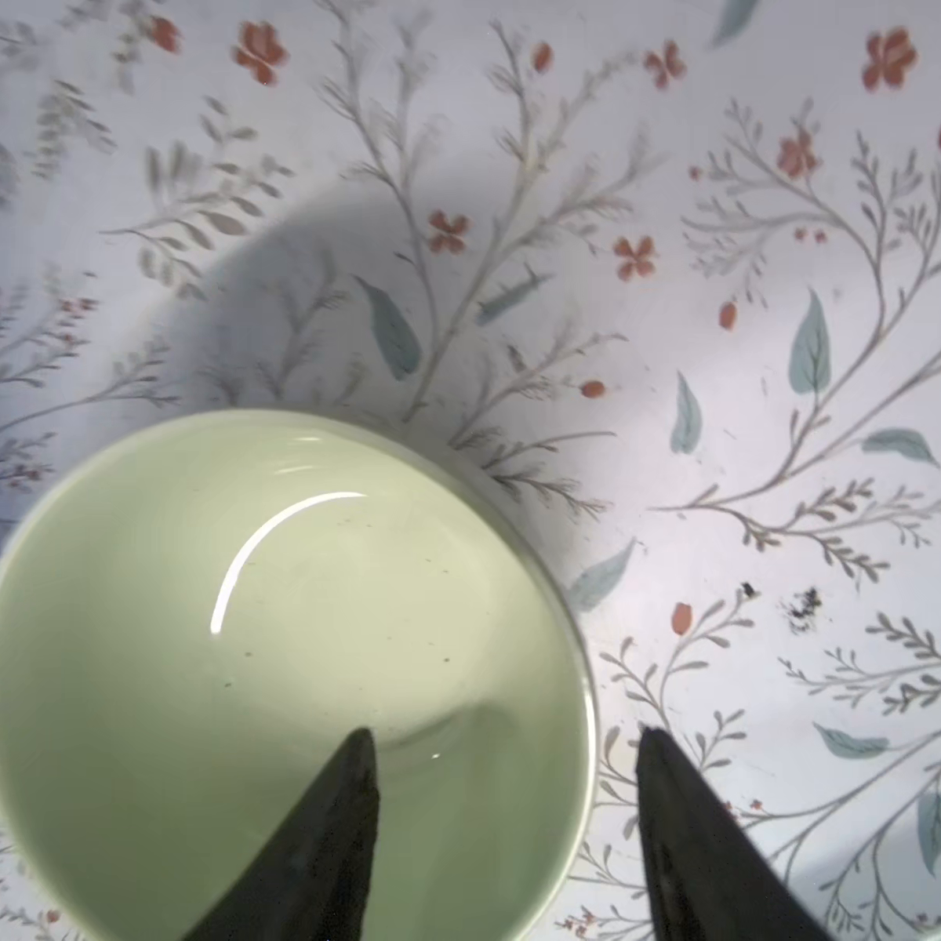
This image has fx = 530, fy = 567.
For the fingers to line up with the pale green bowl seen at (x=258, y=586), the hand should shift 0.089 m left.
Counting only the direction the gripper points, the pale green bowl is ahead of the jaw tips by 0.091 m.
